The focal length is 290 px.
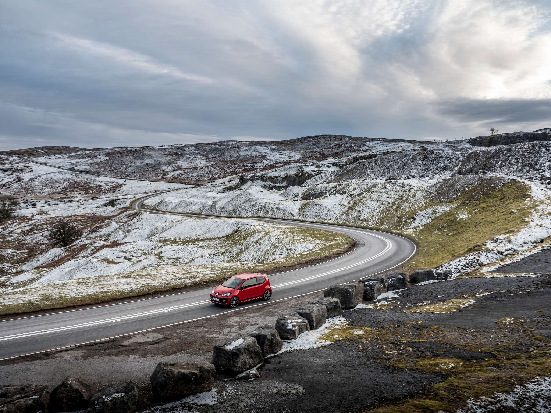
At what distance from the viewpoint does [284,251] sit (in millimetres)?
40625

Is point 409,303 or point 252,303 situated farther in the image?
point 252,303

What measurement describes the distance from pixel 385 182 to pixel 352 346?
218 feet

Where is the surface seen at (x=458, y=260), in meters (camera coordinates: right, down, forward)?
(14.21, 4.20, 22.70)

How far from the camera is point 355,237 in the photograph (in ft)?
152

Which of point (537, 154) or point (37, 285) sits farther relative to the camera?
point (537, 154)

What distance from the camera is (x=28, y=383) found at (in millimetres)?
10547

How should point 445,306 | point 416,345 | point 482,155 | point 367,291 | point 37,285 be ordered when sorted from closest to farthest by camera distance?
point 416,345, point 445,306, point 367,291, point 37,285, point 482,155

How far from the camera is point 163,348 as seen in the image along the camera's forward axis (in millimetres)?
13047

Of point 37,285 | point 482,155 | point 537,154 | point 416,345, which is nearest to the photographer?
point 416,345

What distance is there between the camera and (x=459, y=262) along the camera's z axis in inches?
874

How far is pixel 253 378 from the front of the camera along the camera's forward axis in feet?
32.4

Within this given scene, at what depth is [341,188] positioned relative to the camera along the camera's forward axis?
7681 centimetres

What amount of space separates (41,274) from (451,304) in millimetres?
55890

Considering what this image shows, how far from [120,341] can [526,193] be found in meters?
52.5

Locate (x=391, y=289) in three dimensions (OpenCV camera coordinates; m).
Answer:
(7.65, 5.51, 19.25)

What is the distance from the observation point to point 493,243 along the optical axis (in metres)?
24.4

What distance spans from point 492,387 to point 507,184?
55.2m

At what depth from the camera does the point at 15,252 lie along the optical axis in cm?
6166

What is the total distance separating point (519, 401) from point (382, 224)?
51.8 metres

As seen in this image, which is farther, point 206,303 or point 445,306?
point 206,303

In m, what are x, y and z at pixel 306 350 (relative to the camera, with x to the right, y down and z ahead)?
(1.28, 5.86, 11.85)

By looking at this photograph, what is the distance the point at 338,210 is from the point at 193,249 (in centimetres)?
3307
